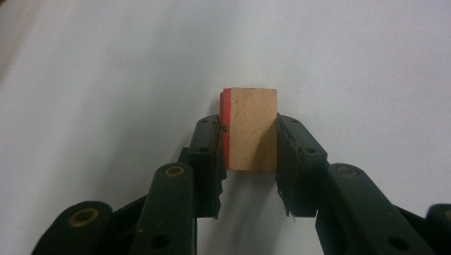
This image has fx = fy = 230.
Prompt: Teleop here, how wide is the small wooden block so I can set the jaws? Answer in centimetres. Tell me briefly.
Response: Approximately 1.8cm.

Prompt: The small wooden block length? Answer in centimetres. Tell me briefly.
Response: I'd guess 3.1cm.

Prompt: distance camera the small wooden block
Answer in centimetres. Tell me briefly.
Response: Its depth is about 8.7cm.

